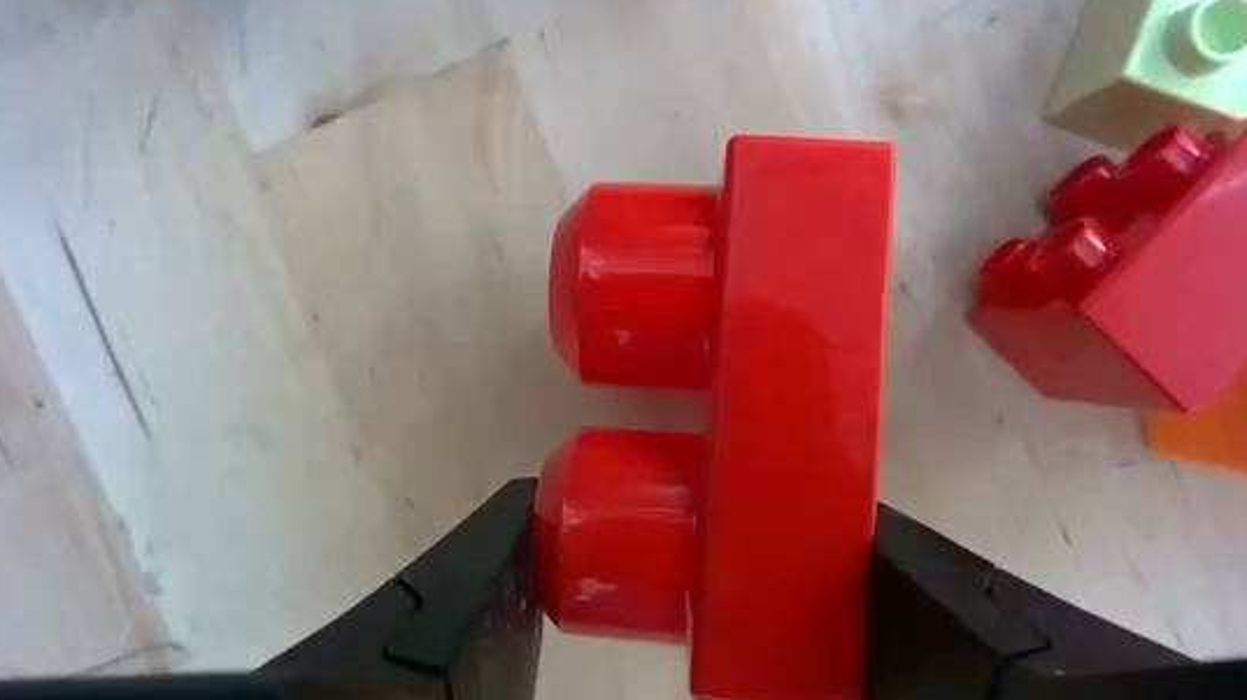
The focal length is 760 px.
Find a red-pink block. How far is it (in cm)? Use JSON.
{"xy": [1190, 254], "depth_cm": 8.7}
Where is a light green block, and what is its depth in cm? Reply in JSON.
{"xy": [1210, 61], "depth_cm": 9.5}
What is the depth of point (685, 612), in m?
0.085
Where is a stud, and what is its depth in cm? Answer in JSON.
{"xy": [571, 556], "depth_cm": 8.6}
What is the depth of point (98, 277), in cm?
12.2
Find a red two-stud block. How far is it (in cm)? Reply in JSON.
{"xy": [771, 419], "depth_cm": 8.1}
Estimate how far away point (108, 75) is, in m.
0.120
